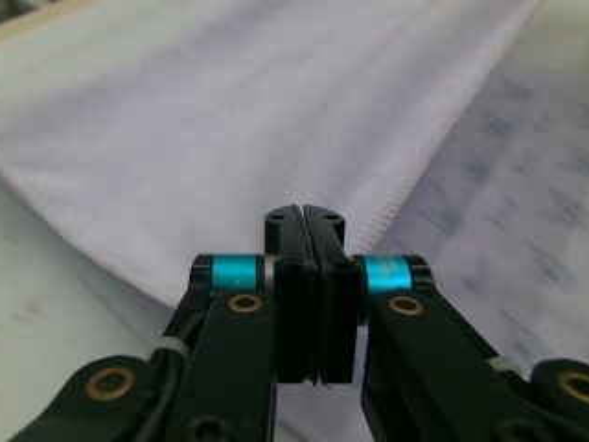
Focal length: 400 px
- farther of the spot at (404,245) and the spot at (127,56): The spot at (127,56).
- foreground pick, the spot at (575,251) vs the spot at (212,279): The spot at (212,279).
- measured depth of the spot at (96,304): 8 in.
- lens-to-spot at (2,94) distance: 11 in.
